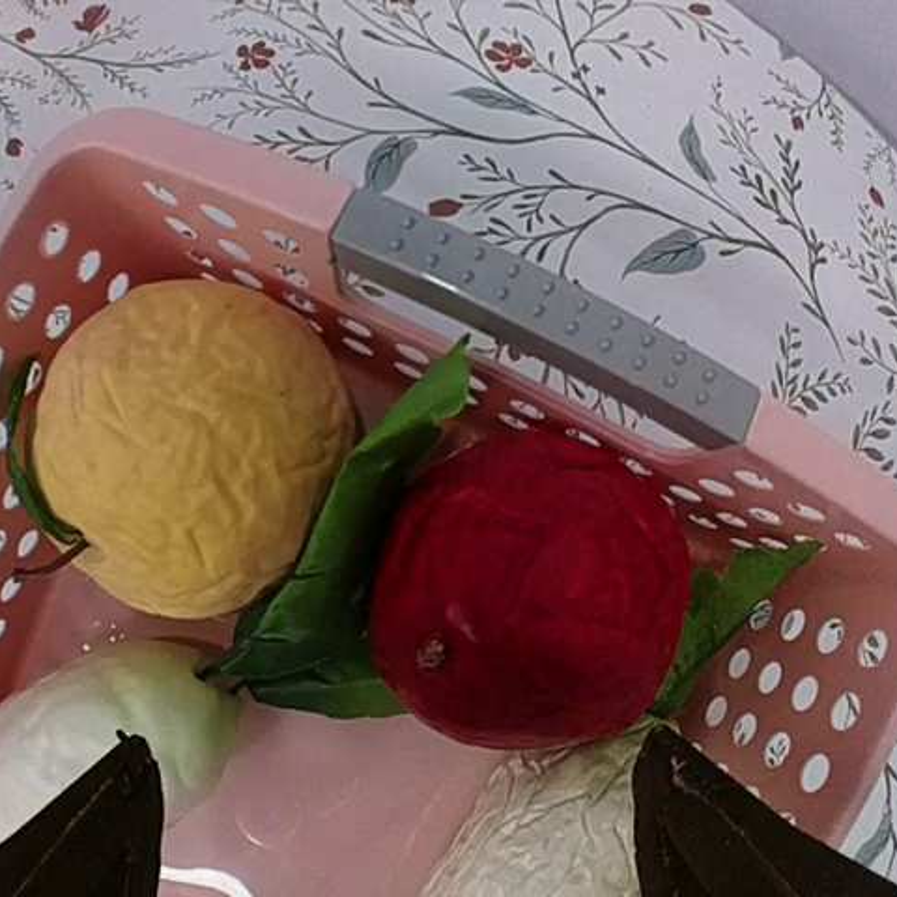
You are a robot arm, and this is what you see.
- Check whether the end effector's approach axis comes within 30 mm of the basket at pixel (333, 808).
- no
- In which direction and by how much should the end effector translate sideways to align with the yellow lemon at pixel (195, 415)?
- left by 1.4 in
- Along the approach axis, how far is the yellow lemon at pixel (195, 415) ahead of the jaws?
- ~1.5 in
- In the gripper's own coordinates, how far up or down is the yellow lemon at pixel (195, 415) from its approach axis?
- up by 1.8 in
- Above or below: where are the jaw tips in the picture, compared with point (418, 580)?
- below
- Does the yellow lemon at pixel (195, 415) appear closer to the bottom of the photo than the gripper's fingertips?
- no
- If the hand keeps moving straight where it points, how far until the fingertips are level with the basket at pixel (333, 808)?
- ~1.8 in
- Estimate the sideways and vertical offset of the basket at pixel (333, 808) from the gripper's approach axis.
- left by 0.7 in, down by 3.3 in
